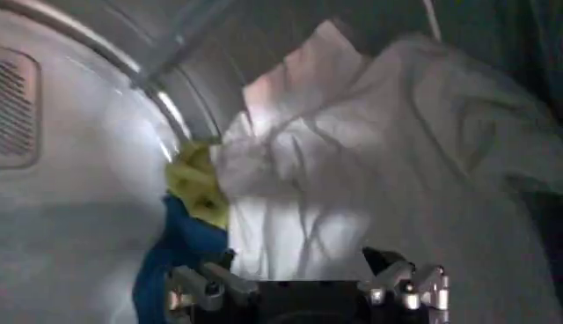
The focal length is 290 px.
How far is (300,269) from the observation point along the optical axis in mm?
247

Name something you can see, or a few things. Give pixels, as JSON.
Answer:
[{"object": "crumpled whitish-grey cloth", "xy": [369, 150]}]
